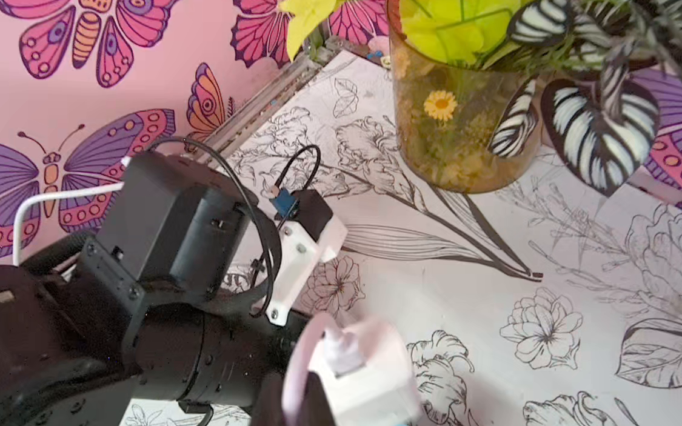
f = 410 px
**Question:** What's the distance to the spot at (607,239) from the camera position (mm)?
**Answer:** That's 406mm.

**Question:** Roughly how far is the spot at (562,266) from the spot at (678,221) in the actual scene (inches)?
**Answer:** Looks like 4.4in.

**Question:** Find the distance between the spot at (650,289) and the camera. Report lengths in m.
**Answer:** Looks like 0.383m.

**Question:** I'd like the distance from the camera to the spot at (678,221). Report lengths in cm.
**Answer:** 40.8cm.

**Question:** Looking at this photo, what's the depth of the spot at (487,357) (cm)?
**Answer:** About 36.7cm.

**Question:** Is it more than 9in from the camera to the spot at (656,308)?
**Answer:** yes

